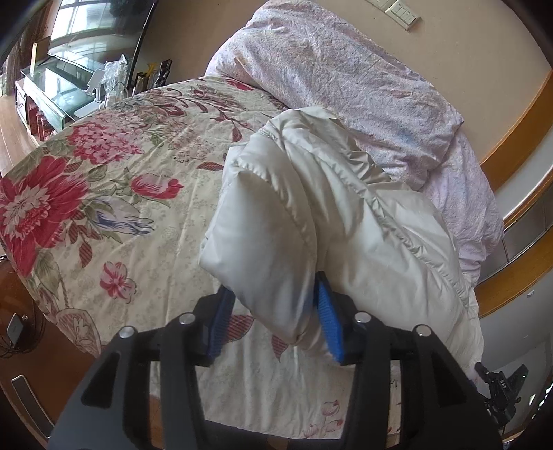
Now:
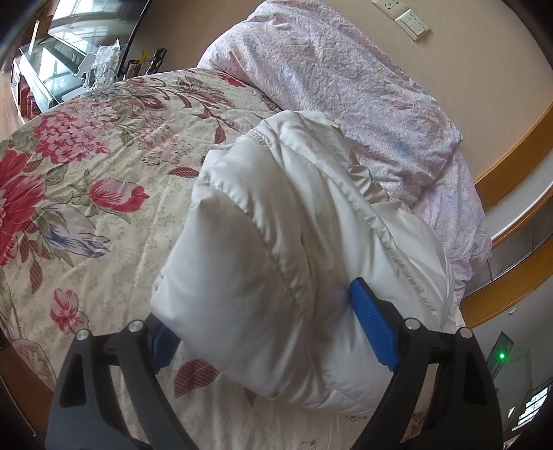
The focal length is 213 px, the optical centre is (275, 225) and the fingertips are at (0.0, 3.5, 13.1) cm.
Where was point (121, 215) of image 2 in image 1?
[161, 201]
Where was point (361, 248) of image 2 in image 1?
[353, 214]
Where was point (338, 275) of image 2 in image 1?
[335, 233]
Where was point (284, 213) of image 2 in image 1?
[291, 183]
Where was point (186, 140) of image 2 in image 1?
[208, 140]
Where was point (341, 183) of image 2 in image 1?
[334, 164]
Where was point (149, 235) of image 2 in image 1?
[186, 216]
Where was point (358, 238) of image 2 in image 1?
[350, 207]
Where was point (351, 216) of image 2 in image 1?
[343, 189]
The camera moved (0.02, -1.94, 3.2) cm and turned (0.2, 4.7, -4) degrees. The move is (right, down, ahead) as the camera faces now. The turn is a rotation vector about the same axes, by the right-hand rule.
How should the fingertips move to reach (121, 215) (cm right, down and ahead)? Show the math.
Same point in image 1: (161, 201)
Lens distortion: too large to triangulate
Estimated depth ~ 11.8 cm
Right of the camera ~ -10.6 cm
Down from the camera ~ -0.7 cm
From the fingertips = (right, down, depth) - fingertips = (-10.6, -0.7, 11.8) - (0.0, 3.5, 13.1) = (-10.6, -4.2, -1.3) cm
Would the fingertips close on that exact spot? no
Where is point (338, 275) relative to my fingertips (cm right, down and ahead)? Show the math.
Same point in image 1: (335, 233)
Lens distortion: too large to triangulate
Estimated depth ~ 11.3 cm
Right of the camera ~ 3.5 cm
Down from the camera ~ 2.8 cm
From the fingertips = (right, down, depth) - fingertips = (3.5, 2.8, 11.3) - (0.0, 3.5, 13.1) = (3.5, -0.7, -1.8) cm
Would the fingertips close on that exact spot? maybe
